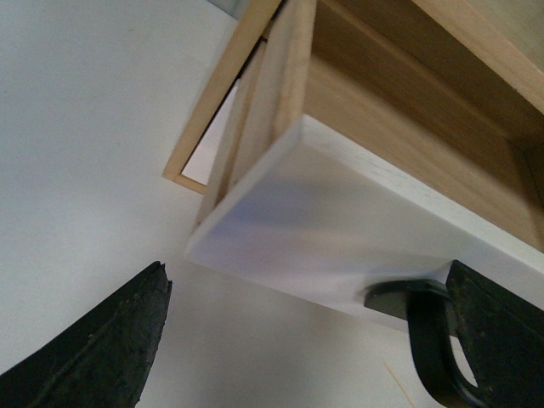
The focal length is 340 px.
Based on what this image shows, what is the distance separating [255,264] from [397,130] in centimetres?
16.5

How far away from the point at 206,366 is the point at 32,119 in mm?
216

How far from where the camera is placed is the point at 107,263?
0.740 ft

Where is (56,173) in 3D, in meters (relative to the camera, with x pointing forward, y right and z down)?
(0.235, -0.150, -0.025)

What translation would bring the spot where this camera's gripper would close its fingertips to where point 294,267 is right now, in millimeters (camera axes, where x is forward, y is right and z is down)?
(10, -3, 1)

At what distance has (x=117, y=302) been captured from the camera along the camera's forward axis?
79 millimetres

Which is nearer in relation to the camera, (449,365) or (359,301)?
(449,365)

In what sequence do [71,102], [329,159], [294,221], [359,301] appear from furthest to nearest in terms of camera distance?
[71,102]
[359,301]
[294,221]
[329,159]

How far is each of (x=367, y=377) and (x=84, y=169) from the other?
283mm

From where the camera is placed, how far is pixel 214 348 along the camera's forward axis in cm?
23.6

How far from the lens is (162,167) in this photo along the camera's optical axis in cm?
27.8

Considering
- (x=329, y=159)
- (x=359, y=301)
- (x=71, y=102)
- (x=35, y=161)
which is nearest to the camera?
(x=329, y=159)

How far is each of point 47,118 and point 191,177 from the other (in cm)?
11.4

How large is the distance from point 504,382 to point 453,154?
0.211 metres

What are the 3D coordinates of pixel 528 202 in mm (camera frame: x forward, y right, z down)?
(287, 219, -5)

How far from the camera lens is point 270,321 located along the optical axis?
0.873ft

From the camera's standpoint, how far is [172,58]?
344 millimetres

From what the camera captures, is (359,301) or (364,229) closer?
(364,229)

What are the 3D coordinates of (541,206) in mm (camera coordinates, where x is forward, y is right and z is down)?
(298, 239, -3)

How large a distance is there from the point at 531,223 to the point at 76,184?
0.352 m

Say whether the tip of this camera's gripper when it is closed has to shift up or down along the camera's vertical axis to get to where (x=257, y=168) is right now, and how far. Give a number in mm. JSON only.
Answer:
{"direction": "up", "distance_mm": 28}

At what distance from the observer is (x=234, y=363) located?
23.8 cm

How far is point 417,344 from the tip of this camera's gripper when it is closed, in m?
0.043

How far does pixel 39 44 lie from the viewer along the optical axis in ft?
0.902

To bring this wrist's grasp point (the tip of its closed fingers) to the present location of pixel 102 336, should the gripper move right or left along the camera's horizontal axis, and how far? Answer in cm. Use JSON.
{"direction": "left", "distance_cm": 4.5}

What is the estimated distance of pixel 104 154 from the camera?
0.259m

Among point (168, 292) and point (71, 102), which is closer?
point (168, 292)
